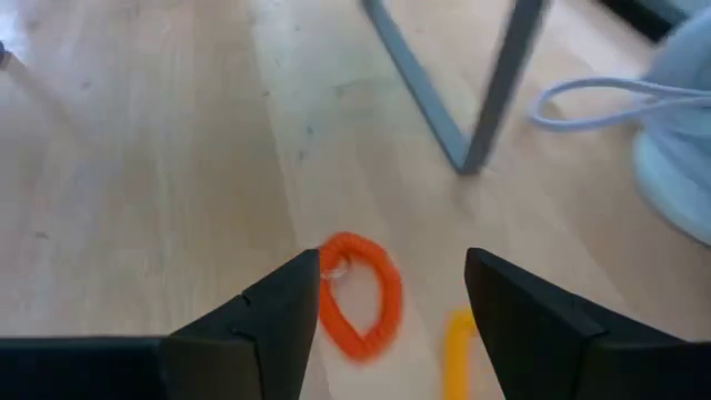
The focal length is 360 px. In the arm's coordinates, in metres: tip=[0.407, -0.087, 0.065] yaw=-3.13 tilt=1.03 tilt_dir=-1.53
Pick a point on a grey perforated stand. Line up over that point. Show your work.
Grey perforated stand: at (468, 155)
Where the gripper would land: (386, 329)
Offset right in the image ≈ 0.047 m
Offset up in the image ≈ 0.085 m
Image right, in the arm's axes = (cos(yaw), sin(yaw)) = (cos(-3.13), sin(-3.13)) = (-1.000, -0.012)
Image up, in the arm's axes = (-sin(yaw), cos(yaw)) = (0.012, -1.000)
Move = offset right × image right + offset up × image up = 0.047 × (-1.000, -0.012) + 0.085 × (0.012, -1.000) = (-0.046, -0.086) m
New position = tip + move = (0.407, -0.087) + (-0.046, -0.086) = (0.361, -0.173) m
Length of the move = √((-0.046)² + (-0.086)²) = 0.098 m
Already lined up (within 0.02 m)? 0.098 ≥ 0.02, so no
